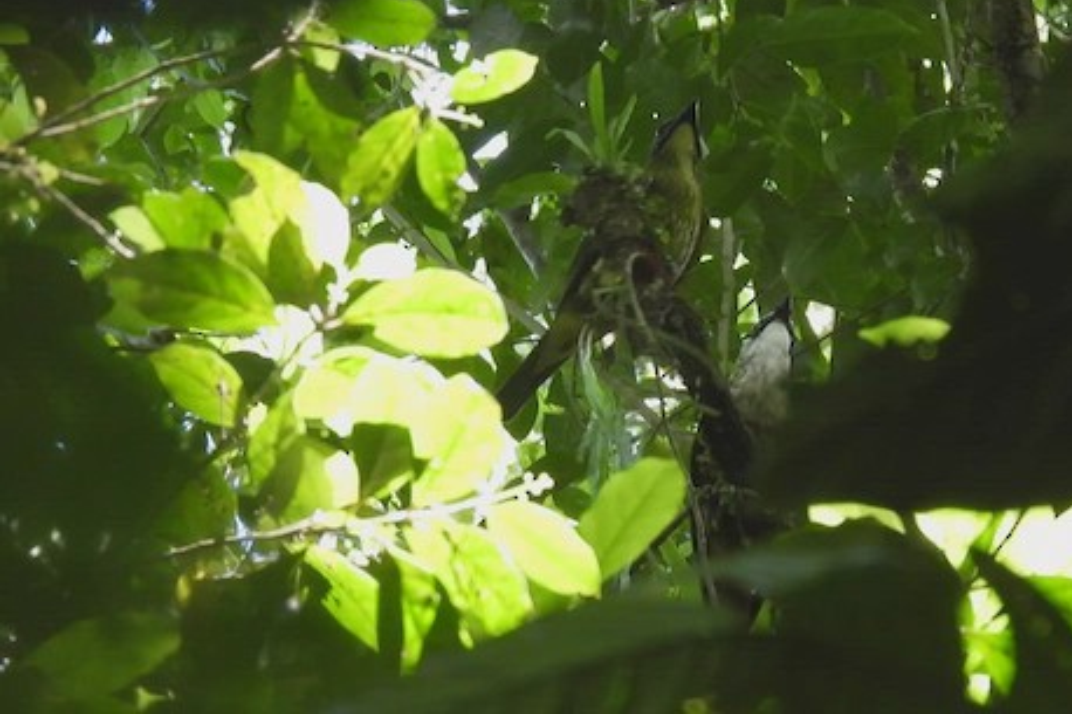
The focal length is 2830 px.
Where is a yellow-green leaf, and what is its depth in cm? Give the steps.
Location: (193, 291)
Endpoints: (111, 275), (275, 307)
Size in pixels = √((275 - 111)² + (307 - 275)²) = 167 px
Real size ≈ 9.6 cm
Distance = focal length · real size / size in pixels = 2830 · 9.6 / 167 = 162.7 cm
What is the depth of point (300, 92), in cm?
180.0
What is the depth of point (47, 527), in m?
1.167
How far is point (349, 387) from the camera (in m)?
1.660
